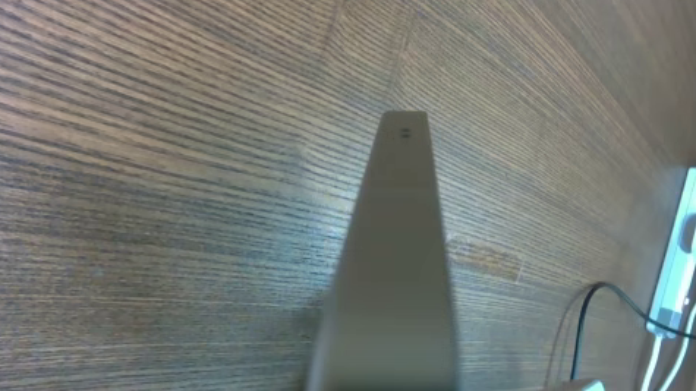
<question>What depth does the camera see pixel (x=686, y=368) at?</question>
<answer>About 28.0 in.</answer>
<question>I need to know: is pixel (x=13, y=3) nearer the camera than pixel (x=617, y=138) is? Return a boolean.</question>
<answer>True</answer>
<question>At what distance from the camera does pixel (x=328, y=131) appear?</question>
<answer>About 7.4 in.</answer>
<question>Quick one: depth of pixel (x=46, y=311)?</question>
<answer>About 5.4 in.</answer>
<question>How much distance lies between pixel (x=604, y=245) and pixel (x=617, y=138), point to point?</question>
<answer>About 3.6 in.</answer>
